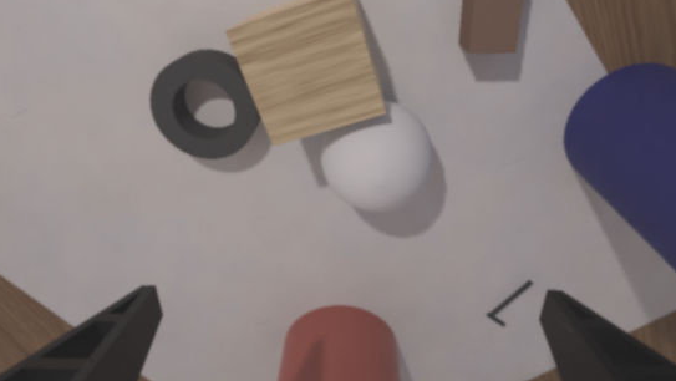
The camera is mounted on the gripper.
the hex key at <507, 303> compared to the block at <309, 64>, nearer: The block.
the mug at <672, 164> camera distance: 6.7 inches.
the spot at pixel <194, 136> depth from viewpoint: 9.5 inches.
